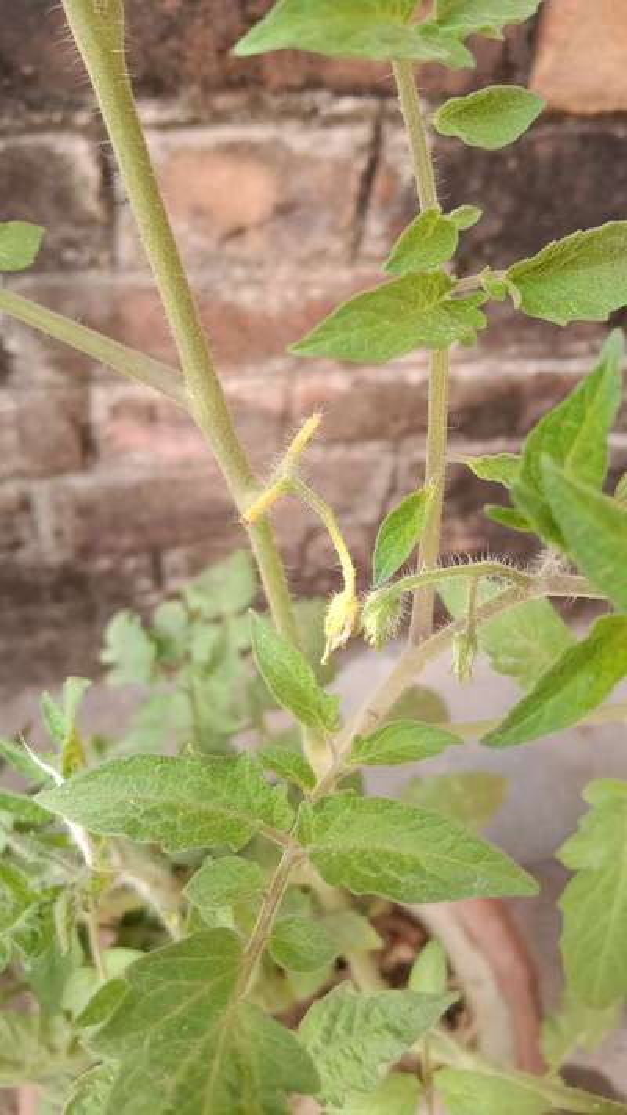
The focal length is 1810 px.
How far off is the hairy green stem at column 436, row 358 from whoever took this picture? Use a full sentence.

The depth of the hairy green stem at column 436, row 358 is 43.7 centimeters.

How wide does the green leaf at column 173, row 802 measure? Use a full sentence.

The green leaf at column 173, row 802 is approximately 2.1 centimeters in width.

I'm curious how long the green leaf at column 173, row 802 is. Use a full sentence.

The estimated length of the green leaf at column 173, row 802 is 5.9 centimeters.

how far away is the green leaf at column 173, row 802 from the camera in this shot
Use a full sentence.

The distance from the camera to the green leaf at column 173, row 802 comes out to 42.6 centimeters.

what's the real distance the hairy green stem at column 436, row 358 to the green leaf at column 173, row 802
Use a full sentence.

The direct distance between the hairy green stem at column 436, row 358 and the green leaf at column 173, row 802 works out to 12.3 centimeters.

